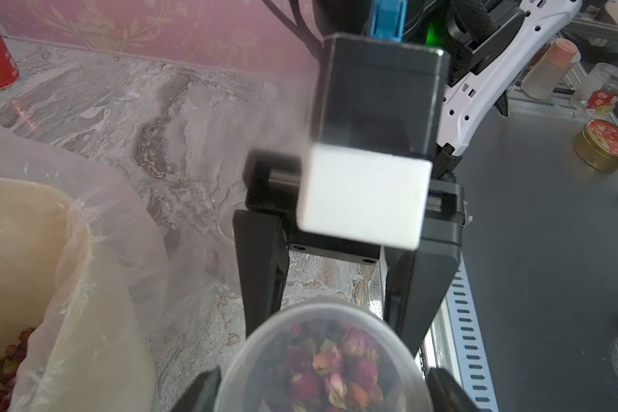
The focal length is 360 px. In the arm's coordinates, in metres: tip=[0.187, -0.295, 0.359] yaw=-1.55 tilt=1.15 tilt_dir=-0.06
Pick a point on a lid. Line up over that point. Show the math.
Lid: at (324, 401)
Where the gripper would land: (325, 386)
Gap right in the image ≈ -0.001 m
Gap up in the image ≈ -0.004 m
Image right, in the arm's axes = (cos(yaw), sin(yaw)) = (cos(-1.55), sin(-1.55)) = (0.021, -1.000)
Image up, in the arm's axes = (-sin(yaw), cos(yaw)) = (1.000, 0.021)
Move = gap right · image right + gap up · image up = -0.001 · (0.021, -1.000) + (-0.004) · (1.000, 0.021) = (-0.004, 0.001) m
Target = tip + move = (0.187, -0.295) + (-0.004, 0.001) = (0.183, -0.294) m
Distance to move = √((-0.004)² + 0.001²) = 0.004 m
Lined up to begin with (within 0.02 m)? 0.004 < 0.02, so yes
